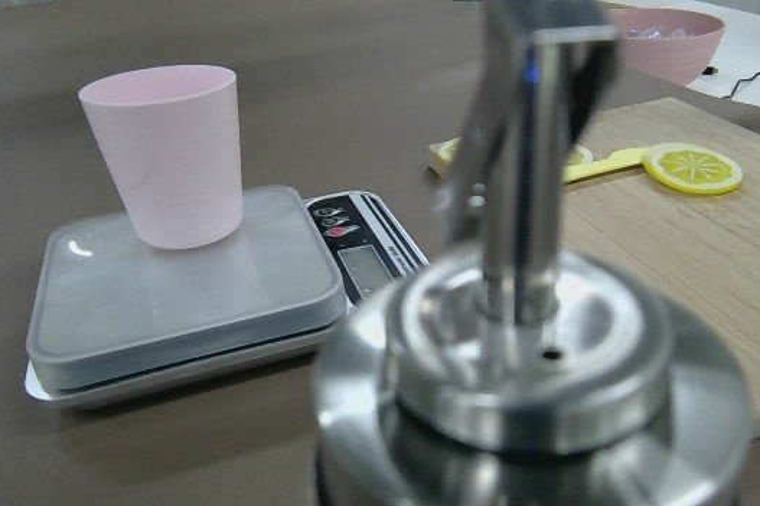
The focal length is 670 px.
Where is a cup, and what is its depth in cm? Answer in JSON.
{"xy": [165, 121], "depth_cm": 31.1}
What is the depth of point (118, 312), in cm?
31.5
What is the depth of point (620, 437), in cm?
11.8
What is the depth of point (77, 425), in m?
0.305
